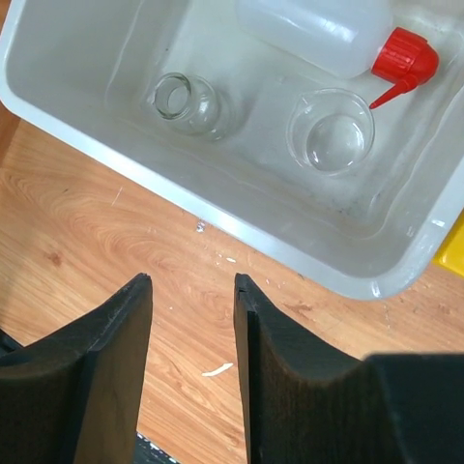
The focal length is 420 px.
What is the projected distance from the fingertips to the white squeeze bottle located at (320,29) along the approach direction? [cm] No need to be exact.
approximately 22 cm
How much lateral travel brings the tool tip in line with the red nozzle located at (402,58)? [cm] No need to be exact.
right 14 cm
is the white squeeze bottle located at (320,29) left of the jaws
Reply YES or NO.
NO
Project the fingertip-to-red nozzle located at (402,58) vector onto the approach axis: how long is it? [cm] No need to be exact.
approximately 19 cm
